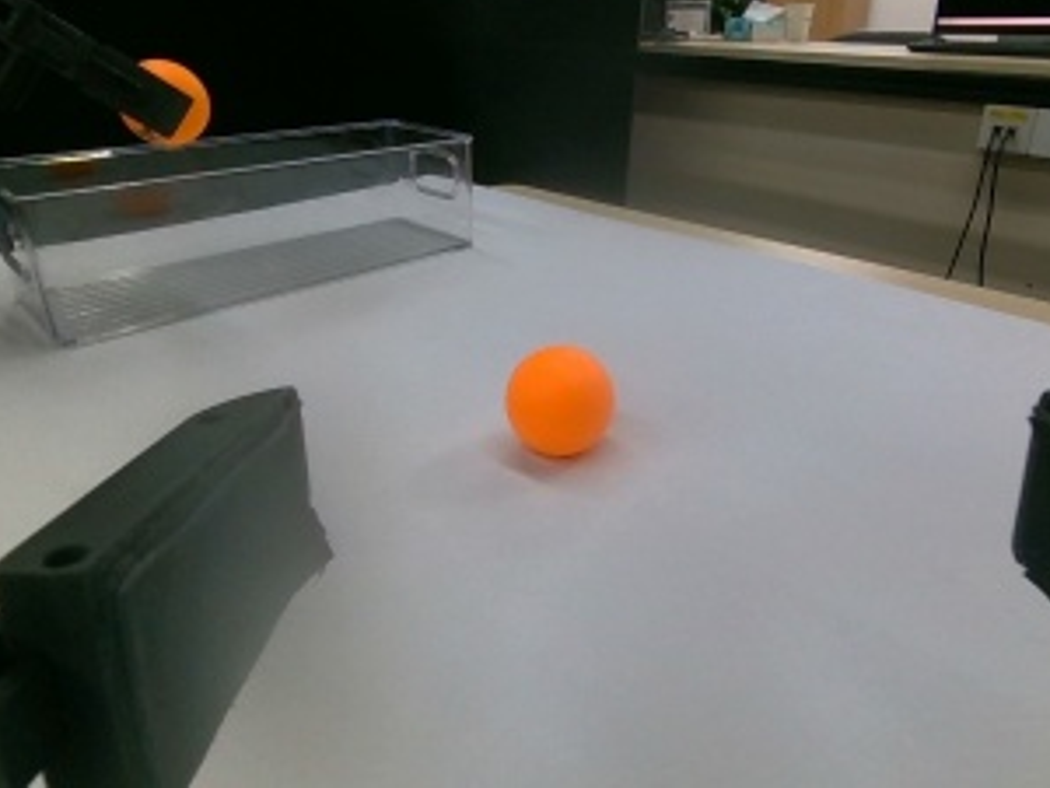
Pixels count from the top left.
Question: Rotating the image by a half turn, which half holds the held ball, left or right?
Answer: right

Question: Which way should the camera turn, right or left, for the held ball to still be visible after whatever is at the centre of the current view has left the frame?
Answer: left

